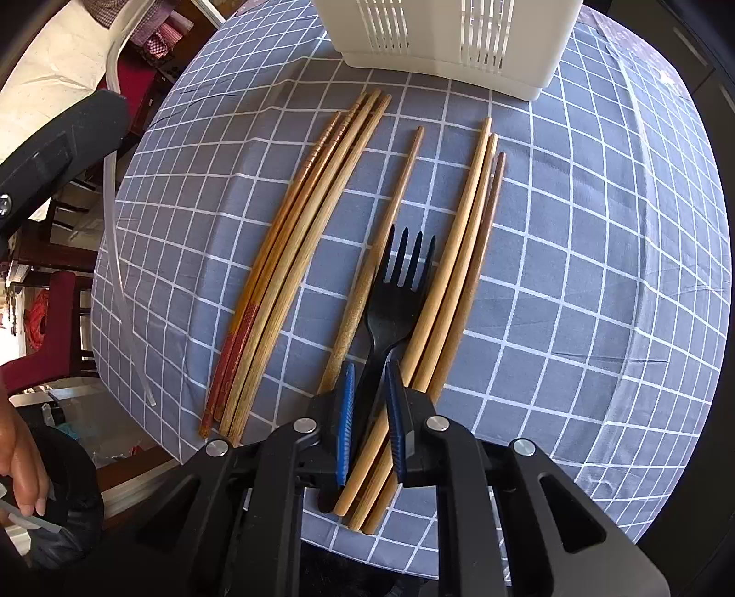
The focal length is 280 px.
the point at 170,110 vs the point at 481,211 closest ... The point at 481,211
the point at 170,318 to the point at 342,309 depth separation ... 3 cm
the point at 369,104 depth (from camera) ... 14 cm
camera-to-point at 423,73 distance ... 13 cm
the point at 459,116 camera range ... 13 cm
